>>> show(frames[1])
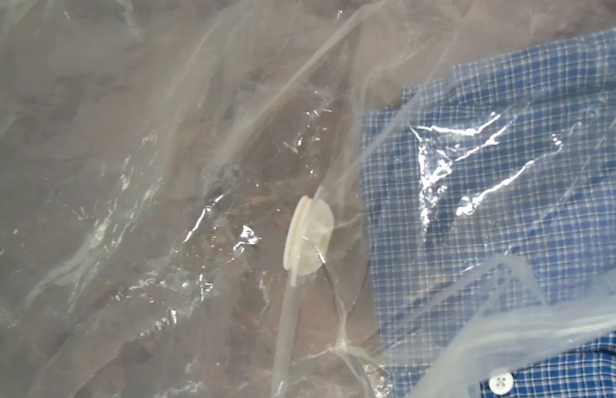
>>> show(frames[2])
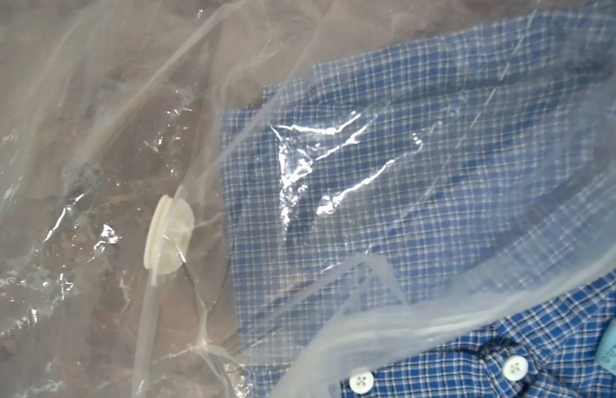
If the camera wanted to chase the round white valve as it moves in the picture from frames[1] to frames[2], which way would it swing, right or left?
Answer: left
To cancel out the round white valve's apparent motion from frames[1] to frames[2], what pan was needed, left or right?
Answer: left
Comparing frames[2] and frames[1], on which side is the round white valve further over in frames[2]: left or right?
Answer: left
